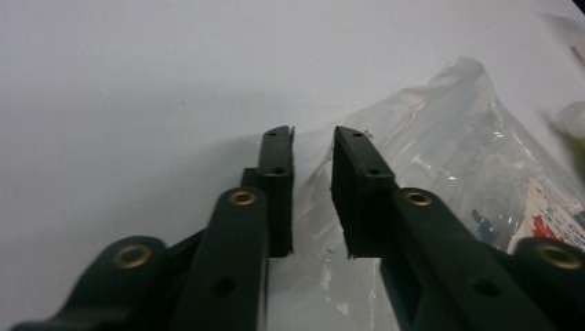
Comparing the point at [33, 213] and the point at [229, 168], the more distant object is the point at [229, 168].
The scene depth at the point at [24, 288] is 2.7 inches.
The z-distance from the camera to the point at [232, 111] is 4.5 inches.
